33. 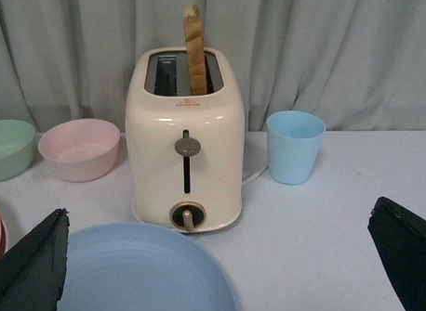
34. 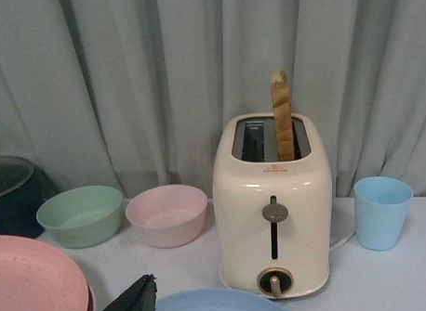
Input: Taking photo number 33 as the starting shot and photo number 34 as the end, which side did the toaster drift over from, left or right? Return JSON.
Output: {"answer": "left"}
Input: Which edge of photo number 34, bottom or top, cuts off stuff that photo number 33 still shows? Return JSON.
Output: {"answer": "bottom"}
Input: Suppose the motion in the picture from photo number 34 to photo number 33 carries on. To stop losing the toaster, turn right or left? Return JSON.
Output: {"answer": "left"}
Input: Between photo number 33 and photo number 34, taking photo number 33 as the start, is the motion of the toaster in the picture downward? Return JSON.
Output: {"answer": "yes"}
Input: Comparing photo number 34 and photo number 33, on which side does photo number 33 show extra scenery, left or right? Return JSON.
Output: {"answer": "right"}
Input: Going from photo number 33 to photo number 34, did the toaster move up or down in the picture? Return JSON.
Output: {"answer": "down"}
